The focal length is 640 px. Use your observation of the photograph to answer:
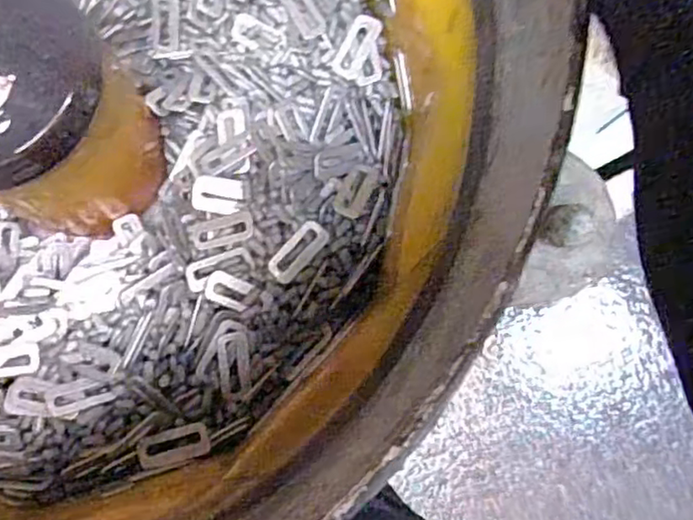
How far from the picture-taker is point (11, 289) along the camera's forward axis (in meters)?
0.592

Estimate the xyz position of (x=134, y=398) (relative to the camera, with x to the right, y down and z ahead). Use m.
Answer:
(-0.184, 0.120, 0.548)

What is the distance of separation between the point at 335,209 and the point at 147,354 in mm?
209

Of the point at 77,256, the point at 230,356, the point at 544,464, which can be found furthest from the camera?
the point at 544,464

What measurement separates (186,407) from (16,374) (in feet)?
0.491

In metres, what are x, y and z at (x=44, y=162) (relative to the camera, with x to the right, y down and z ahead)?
(-0.208, -0.067, 0.428)

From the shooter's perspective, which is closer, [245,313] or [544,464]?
[245,313]

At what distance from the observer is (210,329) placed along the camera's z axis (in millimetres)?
553

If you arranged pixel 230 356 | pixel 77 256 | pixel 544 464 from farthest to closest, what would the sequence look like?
1. pixel 544 464
2. pixel 77 256
3. pixel 230 356

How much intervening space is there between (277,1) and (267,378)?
343 millimetres

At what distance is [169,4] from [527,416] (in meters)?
1.273

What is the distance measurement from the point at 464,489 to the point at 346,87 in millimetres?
1190

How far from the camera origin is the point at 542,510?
4.972ft

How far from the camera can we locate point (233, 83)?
0.610m

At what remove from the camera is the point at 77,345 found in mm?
553

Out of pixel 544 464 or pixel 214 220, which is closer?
pixel 214 220

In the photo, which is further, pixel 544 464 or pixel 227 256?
pixel 544 464

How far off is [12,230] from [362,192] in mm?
343

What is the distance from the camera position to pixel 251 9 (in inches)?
23.28

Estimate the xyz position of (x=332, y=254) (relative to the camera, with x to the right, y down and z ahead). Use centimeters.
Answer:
(-1.3, -0.5, 57.1)

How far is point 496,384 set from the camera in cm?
154.3

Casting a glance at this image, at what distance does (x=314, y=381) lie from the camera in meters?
0.454

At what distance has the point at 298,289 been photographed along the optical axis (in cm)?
56.1
